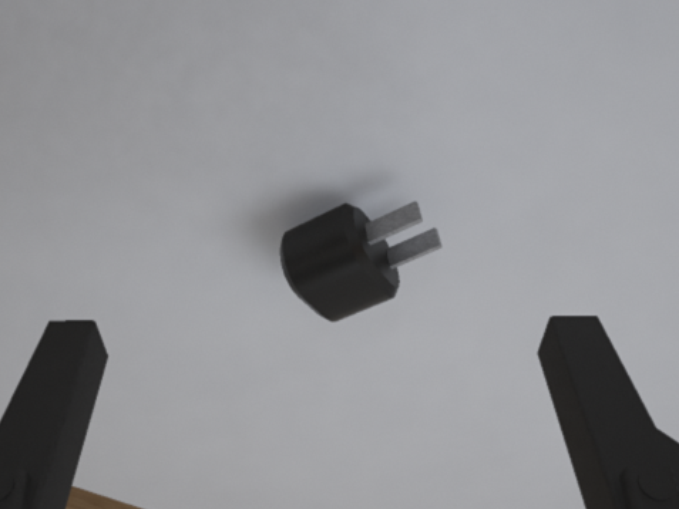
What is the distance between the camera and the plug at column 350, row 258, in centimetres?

Roughly 16.5 centimetres from the viewpoint.

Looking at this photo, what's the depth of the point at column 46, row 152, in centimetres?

15.4 centimetres, roughly.

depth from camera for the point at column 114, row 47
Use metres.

I'd say 0.135 metres.

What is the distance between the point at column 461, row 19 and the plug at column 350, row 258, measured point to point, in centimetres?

About 6.1 centimetres, straight-line.

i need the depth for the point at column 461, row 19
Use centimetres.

The depth is 14.0 centimetres.

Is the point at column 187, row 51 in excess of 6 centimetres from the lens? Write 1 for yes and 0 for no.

1

